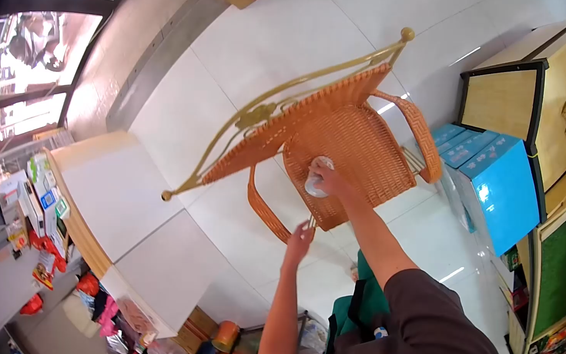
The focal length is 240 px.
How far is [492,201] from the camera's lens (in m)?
0.505

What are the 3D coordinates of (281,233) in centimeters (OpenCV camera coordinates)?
(-0.5, 17.3, 72.2)

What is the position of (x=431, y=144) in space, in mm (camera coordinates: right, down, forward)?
(383, -88, 527)

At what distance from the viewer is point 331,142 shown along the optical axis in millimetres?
800

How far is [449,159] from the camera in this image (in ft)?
2.374

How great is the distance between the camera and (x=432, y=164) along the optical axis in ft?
1.824

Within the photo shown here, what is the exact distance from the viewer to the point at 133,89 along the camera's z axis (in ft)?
5.023

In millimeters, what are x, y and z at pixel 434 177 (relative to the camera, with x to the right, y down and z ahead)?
(434, -2, 583)

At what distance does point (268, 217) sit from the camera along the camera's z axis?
0.705 meters

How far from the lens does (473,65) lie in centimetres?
84.9

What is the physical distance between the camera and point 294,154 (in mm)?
840

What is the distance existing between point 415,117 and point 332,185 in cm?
28.9

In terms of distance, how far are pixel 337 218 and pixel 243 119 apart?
0.722m

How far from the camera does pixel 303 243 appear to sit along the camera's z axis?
24.55 inches

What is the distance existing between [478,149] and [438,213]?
792mm
